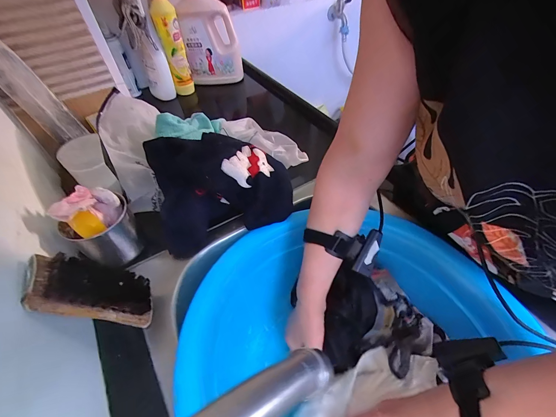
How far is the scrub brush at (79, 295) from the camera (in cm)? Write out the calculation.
Edge pixels: (24, 279), (152, 298)
Actual size parallel to the image plane: about 15.3 cm
Apparent size = sqrt((152 - 24)^2 + (298 - 279)^2) = 129 px
Focal length: about 270 px
Depth = focal length * actual size / apparent size = 270 * 15.3 / 129 = 32.0 cm
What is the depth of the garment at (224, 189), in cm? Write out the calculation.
Edge pixels: (160, 211), (290, 180)
Actual size parallel to the image plane: about 24.0 cm
Apparent size = sqrt((290 - 160)^2 + (211 - 180)^2) = 134 px
Depth = focal length * actual size / apparent size = 270 * 24.0 / 134 = 48.4 cm
